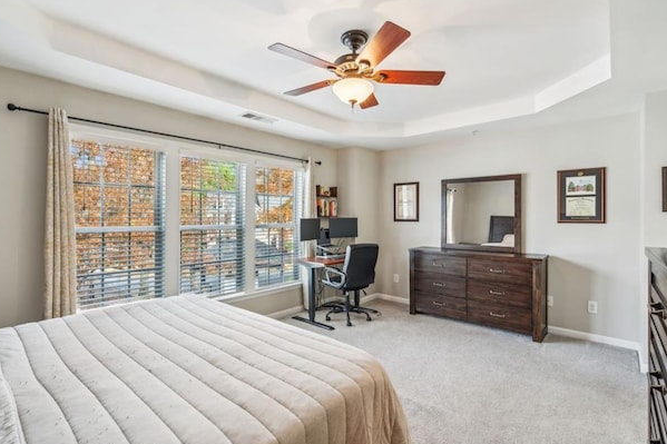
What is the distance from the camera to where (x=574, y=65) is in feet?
8.90

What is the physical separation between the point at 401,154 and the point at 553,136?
2030mm

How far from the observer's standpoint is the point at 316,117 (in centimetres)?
403

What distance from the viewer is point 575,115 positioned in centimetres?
347

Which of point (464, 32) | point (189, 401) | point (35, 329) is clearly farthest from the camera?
point (464, 32)

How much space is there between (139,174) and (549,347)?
14.7 ft

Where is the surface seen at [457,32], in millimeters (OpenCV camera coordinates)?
(859, -1319, 2276)

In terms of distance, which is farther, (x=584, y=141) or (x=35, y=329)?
(x=584, y=141)

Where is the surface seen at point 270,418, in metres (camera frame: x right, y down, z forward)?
(-0.20, 0.63, 1.07)

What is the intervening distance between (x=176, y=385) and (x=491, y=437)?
74.0 inches

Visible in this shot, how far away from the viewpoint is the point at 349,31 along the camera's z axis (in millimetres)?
2221

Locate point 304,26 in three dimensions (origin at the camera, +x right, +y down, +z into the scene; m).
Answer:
(-0.19, -1.32, 2.18)

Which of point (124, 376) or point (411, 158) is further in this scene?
point (411, 158)

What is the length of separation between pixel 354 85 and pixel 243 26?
2.78 ft

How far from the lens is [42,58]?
2.27 m

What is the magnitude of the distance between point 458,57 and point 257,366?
264 cm

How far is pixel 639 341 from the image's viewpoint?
3.27 meters

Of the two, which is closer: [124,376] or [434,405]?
[124,376]

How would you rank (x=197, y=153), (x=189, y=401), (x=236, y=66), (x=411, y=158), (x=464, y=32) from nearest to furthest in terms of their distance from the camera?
1. (x=189, y=401)
2. (x=464, y=32)
3. (x=236, y=66)
4. (x=197, y=153)
5. (x=411, y=158)

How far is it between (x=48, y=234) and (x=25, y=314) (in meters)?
0.65

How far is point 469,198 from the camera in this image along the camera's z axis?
448 centimetres

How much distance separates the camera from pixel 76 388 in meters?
1.25

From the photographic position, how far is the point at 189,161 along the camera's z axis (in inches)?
140
